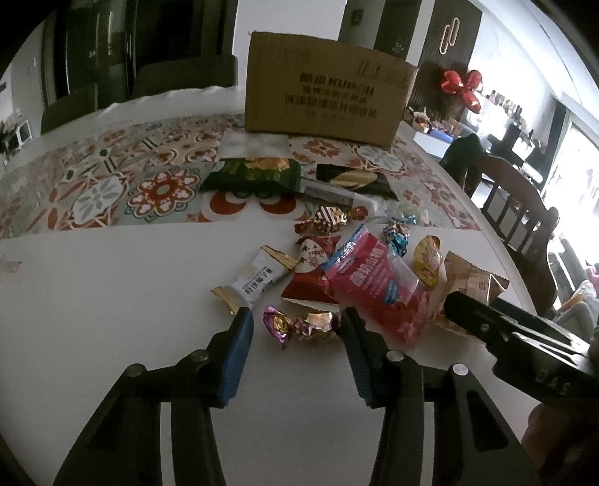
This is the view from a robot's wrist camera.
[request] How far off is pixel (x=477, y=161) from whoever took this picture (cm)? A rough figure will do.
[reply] Estimated at 36 cm.
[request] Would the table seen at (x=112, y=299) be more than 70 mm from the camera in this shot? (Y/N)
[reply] Y
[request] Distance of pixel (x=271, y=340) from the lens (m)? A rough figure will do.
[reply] Estimated at 0.12 m.
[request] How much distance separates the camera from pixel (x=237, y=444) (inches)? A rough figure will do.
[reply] Around 3 in.
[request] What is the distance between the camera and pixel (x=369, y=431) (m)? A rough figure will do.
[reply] About 0.09 m.
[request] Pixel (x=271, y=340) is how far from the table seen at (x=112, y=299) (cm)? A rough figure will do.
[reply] That's roughly 11 cm.
